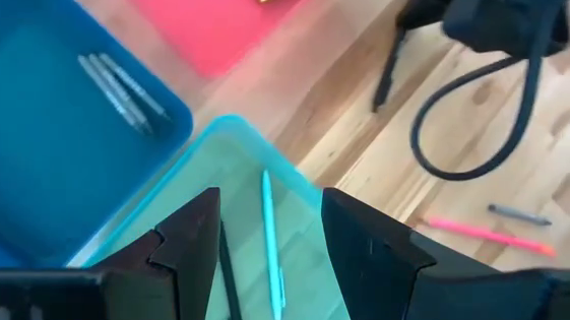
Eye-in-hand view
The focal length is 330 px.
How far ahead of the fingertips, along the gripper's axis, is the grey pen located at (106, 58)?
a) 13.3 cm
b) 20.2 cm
b)
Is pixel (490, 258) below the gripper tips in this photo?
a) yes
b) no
a)
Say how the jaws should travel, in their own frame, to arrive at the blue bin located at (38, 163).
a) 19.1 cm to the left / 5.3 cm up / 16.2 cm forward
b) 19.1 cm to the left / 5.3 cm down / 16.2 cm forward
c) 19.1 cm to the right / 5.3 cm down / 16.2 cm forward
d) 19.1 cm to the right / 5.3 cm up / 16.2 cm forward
b)
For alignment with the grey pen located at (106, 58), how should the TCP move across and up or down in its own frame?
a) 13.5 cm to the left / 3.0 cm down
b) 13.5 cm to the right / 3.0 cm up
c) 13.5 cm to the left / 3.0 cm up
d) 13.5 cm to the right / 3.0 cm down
c)
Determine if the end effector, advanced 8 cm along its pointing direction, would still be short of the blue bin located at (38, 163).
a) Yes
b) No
a)
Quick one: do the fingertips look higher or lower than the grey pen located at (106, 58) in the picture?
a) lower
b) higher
a)
